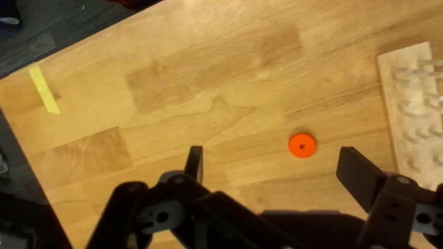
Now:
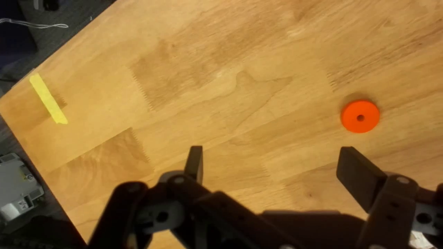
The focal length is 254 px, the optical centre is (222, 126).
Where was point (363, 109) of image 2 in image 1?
[304, 140]
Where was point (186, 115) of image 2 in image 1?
[167, 123]
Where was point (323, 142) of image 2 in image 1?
[273, 161]
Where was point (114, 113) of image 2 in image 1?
[104, 112]
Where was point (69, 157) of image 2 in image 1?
[56, 144]
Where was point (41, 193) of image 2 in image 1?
[5, 169]
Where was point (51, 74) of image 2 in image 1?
[50, 70]
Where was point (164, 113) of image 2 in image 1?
[149, 119]
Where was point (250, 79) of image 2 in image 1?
[223, 103]
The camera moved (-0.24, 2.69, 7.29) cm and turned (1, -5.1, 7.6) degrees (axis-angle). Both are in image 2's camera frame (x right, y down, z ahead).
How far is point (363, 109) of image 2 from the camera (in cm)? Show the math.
In image 1: (304, 140)
Lens distortion: small
Without the rotation = (304, 140) rotated by (-1, 5.1, -7.6) degrees = (331, 132)
Parallax in x = 331 − 363 = -32 px
Pixels from centre = 331 − 222 = 109 px
Depth = (focal length × move right − pixels from centre × move ahead) ÷ parallax = (254 × (-0.24) − 109 × 7.29) ÷ (-32) = (-60.96 − 794.61) ÷ (-32) = -855.57 ÷ (-32) = 26.7 cm
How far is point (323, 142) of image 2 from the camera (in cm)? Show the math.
In image 1: (273, 161)
Lens distortion: small
Without the rotation = (273, 161) rotated by (-1, 5.1, -7.6) degrees = (302, 158)
Parallax in x = 302 − 323 = -21 px
Pixels from centre = 302 − 222 = 80 px
Depth = (focal length × move right − pixels from centre × move ahead) ÷ parallax = (254 × (-0.24) − 80 × 7.29) ÷ (-21) = (-60.96 − 583.2) ÷ (-21) = -644.16 ÷ (-21) = 30.7 cm
